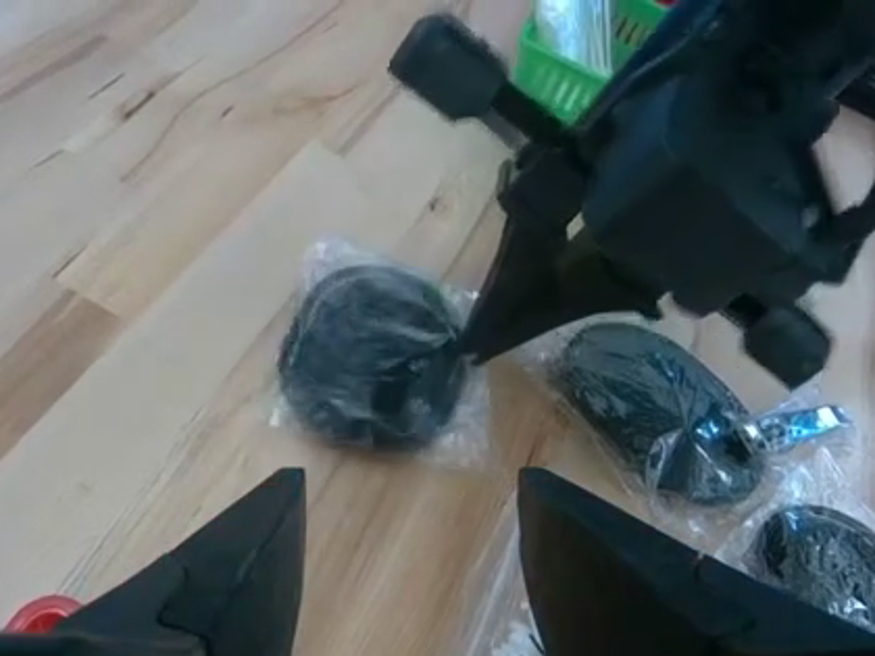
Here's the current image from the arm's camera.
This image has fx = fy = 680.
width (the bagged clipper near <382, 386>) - 0.085 meters.
